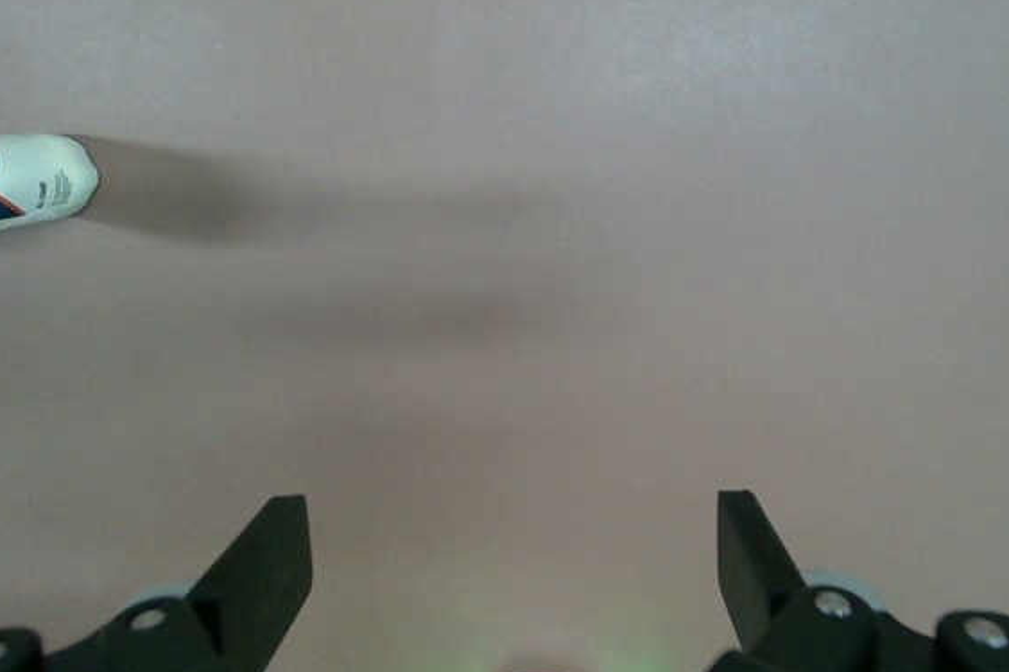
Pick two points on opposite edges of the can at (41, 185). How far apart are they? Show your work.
Actual span ≈ 6.9 cm
Edges: (41, 135), (41, 221)
Apparent span = 221 − 135 = 86 px
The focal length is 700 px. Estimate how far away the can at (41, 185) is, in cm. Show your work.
Distance from the camera = focal length × actual span / apparent span = 700 × 6.9 / 86 = 56.2 cm
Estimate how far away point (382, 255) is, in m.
0.609
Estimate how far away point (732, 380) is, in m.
0.624
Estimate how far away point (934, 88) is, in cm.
56.7
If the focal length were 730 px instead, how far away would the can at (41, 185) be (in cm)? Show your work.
Distance from the camera = focal length × actual span / apparent span = 730 × 6.9 / 86 = 58.6 cm
